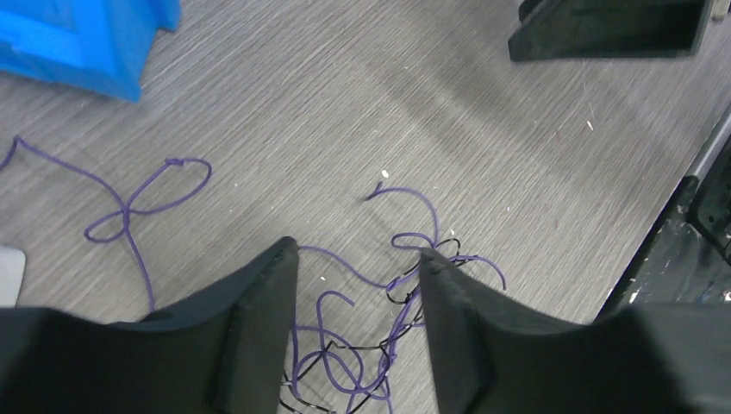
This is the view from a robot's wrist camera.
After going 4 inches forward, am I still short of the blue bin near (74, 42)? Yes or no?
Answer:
no
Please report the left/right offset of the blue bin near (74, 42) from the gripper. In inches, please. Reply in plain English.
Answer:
5.0 inches left, more or less.
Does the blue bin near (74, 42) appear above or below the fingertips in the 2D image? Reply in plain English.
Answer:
The blue bin near (74, 42) appears above the fingertips in the 2D image.
